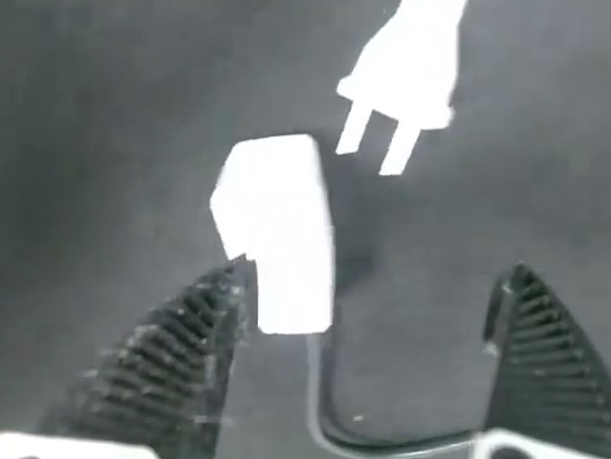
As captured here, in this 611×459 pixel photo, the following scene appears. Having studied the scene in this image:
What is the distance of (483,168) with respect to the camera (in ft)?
0.508

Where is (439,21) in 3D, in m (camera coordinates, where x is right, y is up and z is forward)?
(0.032, 0.050, 0.133)

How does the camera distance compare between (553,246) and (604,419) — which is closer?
(604,419)

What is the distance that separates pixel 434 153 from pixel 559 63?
0.037m

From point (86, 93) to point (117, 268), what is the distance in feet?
0.192

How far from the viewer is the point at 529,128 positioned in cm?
14.8

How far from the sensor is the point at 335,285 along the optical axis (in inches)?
7.16

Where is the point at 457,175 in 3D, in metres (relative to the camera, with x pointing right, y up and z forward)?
(0.043, 0.015, 0.157)

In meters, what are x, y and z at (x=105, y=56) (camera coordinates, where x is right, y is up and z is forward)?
(-0.052, 0.045, 0.144)

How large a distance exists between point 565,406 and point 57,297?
0.160 meters

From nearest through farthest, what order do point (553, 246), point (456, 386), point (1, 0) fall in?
point (1, 0) < point (553, 246) < point (456, 386)

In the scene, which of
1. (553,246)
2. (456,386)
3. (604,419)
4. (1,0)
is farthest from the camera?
(456,386)

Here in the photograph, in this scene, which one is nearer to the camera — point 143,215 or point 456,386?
point 143,215

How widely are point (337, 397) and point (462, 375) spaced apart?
0.045m

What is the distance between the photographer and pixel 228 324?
0.113 meters

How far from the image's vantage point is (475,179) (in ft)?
0.514

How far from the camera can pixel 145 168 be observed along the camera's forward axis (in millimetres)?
162

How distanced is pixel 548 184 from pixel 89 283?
0.145 metres

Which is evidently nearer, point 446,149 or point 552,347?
point 552,347

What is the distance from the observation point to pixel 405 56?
138 mm

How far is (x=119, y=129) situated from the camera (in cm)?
15.5

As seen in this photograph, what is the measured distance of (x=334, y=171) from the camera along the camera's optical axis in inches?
6.23
